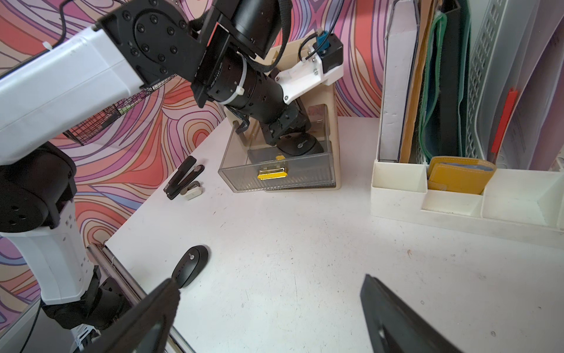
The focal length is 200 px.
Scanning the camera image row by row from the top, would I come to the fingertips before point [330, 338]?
yep
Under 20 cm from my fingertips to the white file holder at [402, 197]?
nope
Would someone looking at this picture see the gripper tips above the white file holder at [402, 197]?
nope
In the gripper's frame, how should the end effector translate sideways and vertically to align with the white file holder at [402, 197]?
24.1 cm right, 11.1 cm down
